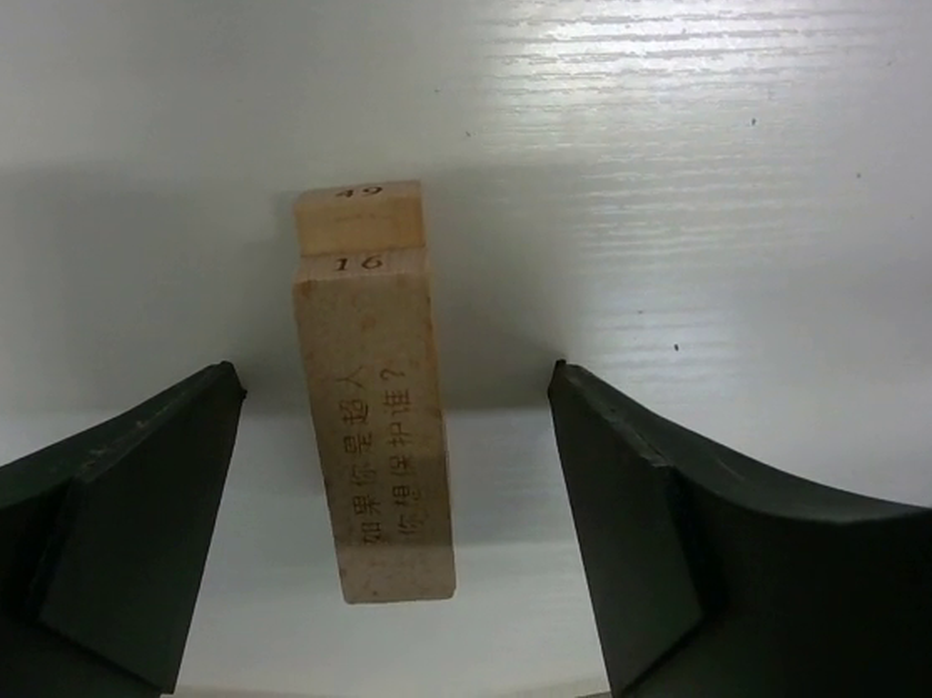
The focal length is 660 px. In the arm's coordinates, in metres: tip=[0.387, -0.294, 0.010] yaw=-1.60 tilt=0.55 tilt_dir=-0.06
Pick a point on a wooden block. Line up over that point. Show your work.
Wooden block: at (368, 217)
Where the gripper would land: (391, 379)
Gap right in the image ≈ -0.003 m
Gap up in the image ≈ 0.041 m
Image right, in the arm's axes = (cos(yaw), sin(yaw)) = (cos(-1.60), sin(-1.60)) = (-0.029, -1.000)
Image up, in the arm's axes = (-sin(yaw), cos(yaw)) = (1.000, -0.029)
Move = gap right × image right + gap up × image up = -0.003 × (-0.029, -1.000) + 0.041 × (1.000, -0.029) = (0.041, 0.002) m
New position = tip + move = (0.387, -0.294) + (0.041, 0.002) = (0.428, -0.292) m
Distance to move = √(0.041² + 0.002²) = 0.041 m
Lined up to begin with (within 0.02 m)? 0.041 ≥ 0.02, so no
